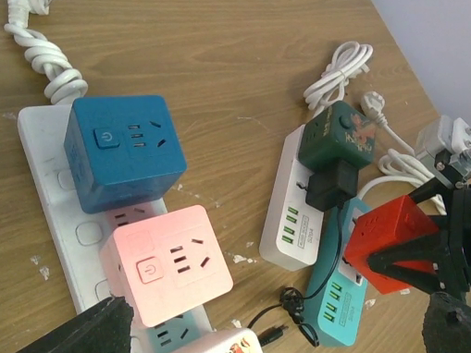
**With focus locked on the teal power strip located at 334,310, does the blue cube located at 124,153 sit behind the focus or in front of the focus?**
in front of the focus

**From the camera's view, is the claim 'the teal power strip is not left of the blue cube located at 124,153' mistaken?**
no

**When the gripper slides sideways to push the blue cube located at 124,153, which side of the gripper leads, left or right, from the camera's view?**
left

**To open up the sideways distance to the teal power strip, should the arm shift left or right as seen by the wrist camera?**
left

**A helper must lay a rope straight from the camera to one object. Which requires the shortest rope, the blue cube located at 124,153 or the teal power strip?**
the blue cube

